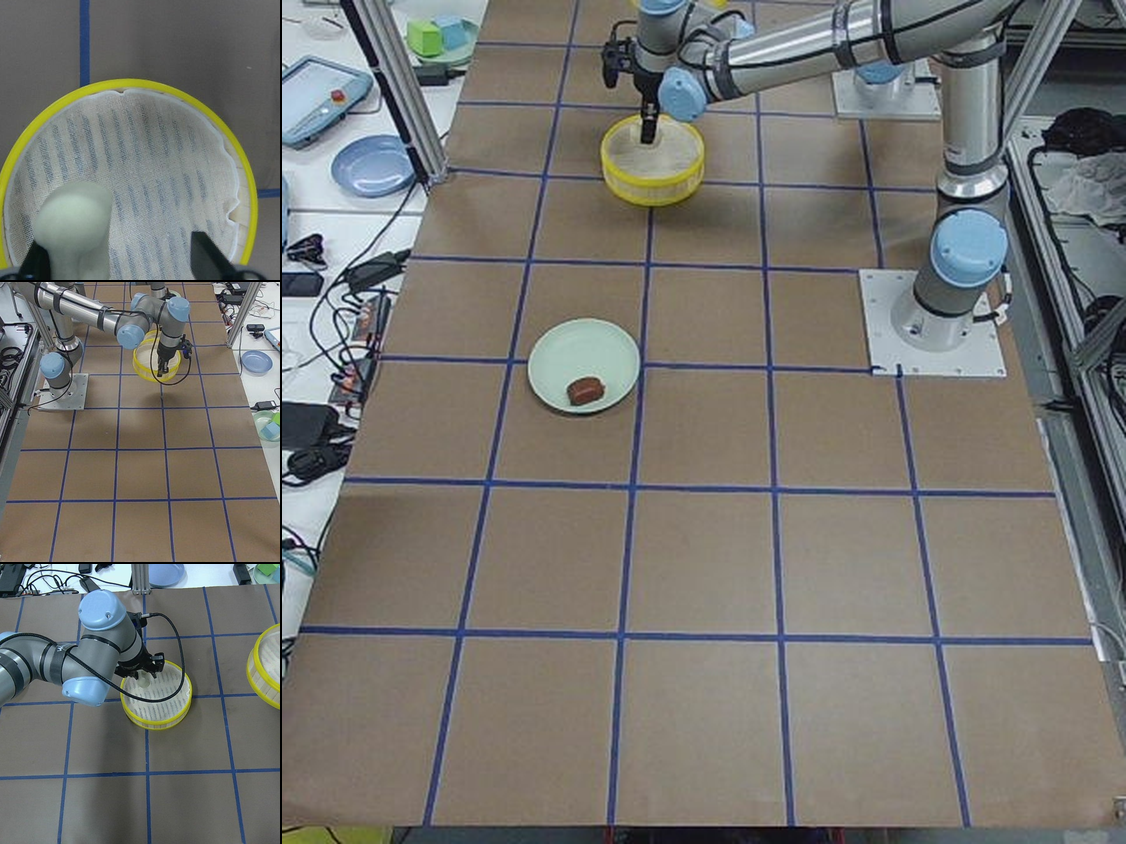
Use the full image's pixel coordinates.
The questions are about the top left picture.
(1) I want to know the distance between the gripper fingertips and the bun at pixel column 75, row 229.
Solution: The Euclidean distance from the gripper fingertips to the bun at pixel column 75, row 229 is 2.6 cm.
